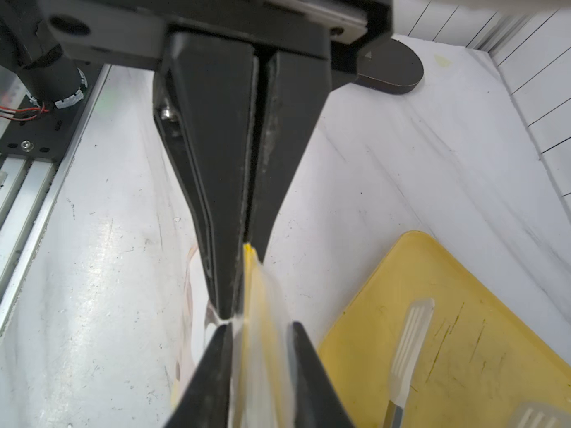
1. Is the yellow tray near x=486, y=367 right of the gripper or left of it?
Right
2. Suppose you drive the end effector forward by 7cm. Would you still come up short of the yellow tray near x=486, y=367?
Yes
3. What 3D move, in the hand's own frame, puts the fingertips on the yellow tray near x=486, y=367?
24.6cm right, 21.7cm down and 12.5cm forward
